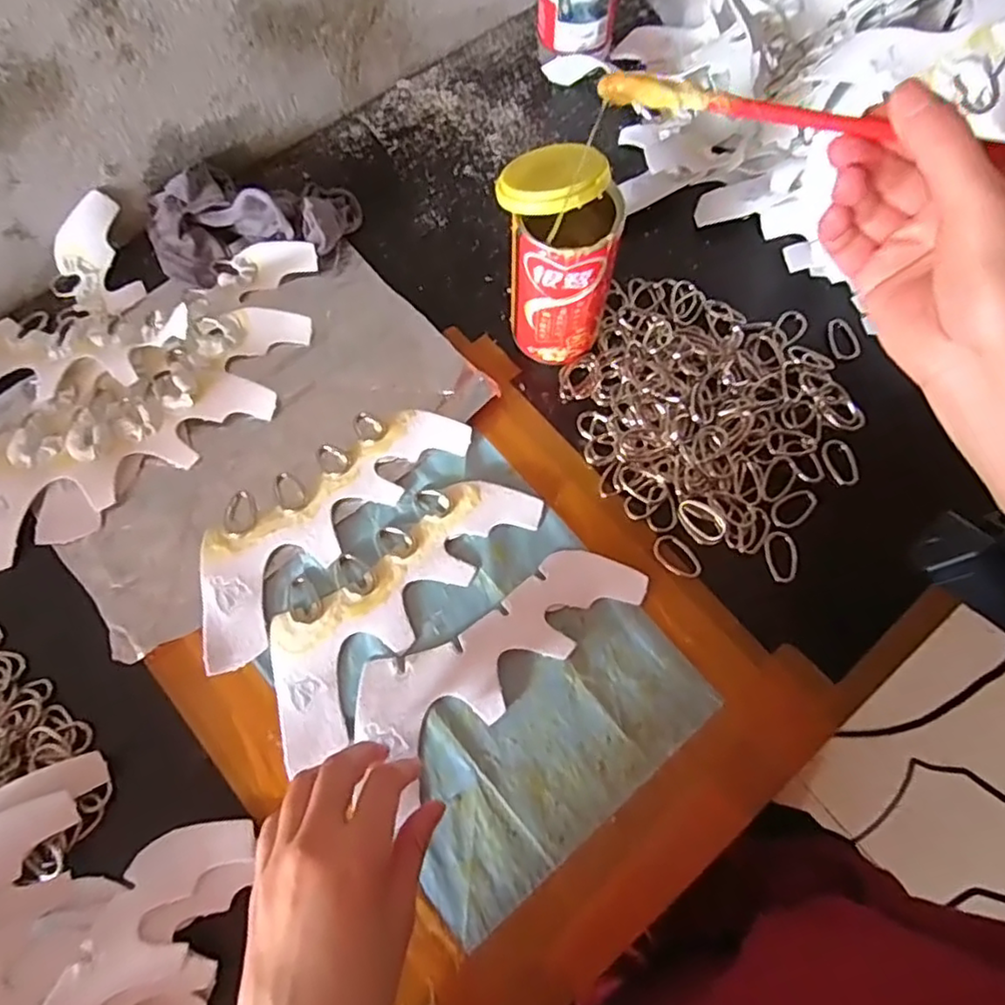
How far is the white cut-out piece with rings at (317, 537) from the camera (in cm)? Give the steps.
Opposite edges: (207, 675), (464, 423)
Physical span ≈ 24.0 cm
Apparent span = √((464 − 207)² + (675 − 423)²) = 360 px
Focal length ≈ 650 px
Distance = focal length × physical span / apparent span = 650 × 24.0 / 360 = 43.3 cm
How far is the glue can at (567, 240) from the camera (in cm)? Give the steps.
Opposite edges: (552, 144), (577, 358)
Physical span ≈ 14.1 cm
Apparent span = √((577 − 552)² + (358 − 144)²) = 215 px
Distance = focal length × physical span / apparent span = 650 × 14.1 / 215 = 42.6 cm
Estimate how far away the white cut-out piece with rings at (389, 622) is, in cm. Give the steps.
Opposite edges: (532, 494), (288, 775)
Physical span ≈ 23.7 cm
Apparent span = √((532 − 288)² + (775 − 494)²) = 372 px
Distance = focal length × physical span / apparent span = 650 × 23.7 / 372 = 41.4 cm
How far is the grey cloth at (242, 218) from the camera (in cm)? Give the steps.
Opposite edges: (152, 248), (353, 195)
Physical span ≈ 15.9 cm
Apparent span = √((353 − 152)² + (248 − 195)²) = 208 px
Distance = focal length × physical span / apparent span = 650 × 15.9 / 208 = 49.7 cm
